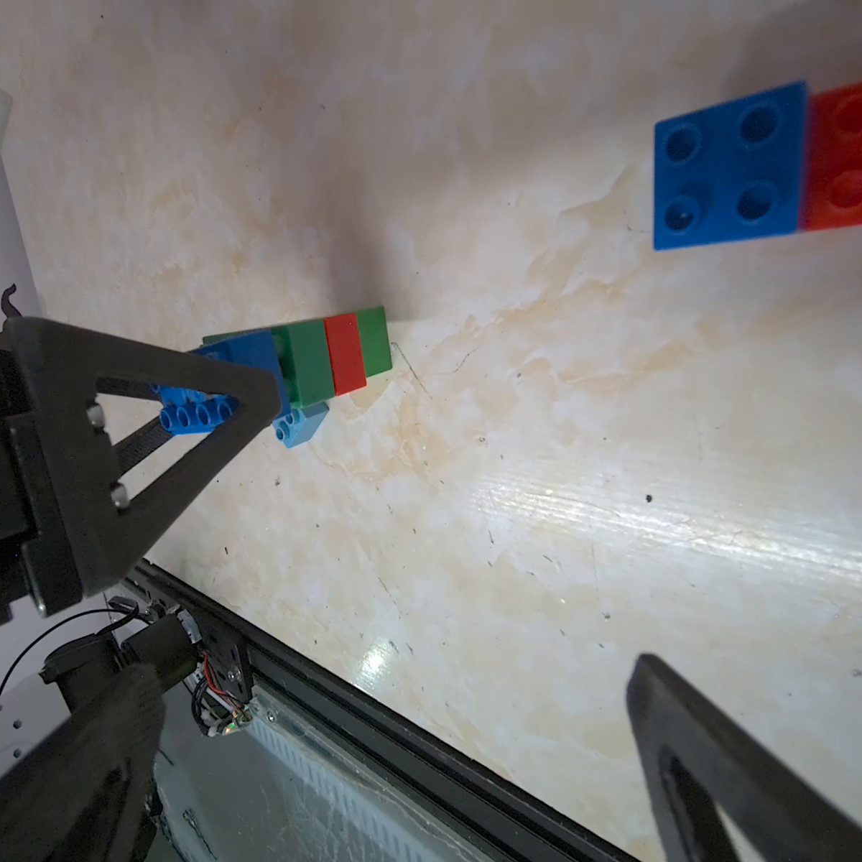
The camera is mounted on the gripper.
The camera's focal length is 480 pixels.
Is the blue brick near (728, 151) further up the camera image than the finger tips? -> yes
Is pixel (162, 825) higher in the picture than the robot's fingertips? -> no
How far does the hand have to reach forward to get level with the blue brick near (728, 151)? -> 7.5 centimeters
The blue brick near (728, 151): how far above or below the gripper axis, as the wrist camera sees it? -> 8.9 centimeters up
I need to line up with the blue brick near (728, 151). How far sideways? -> 8.3 centimeters right
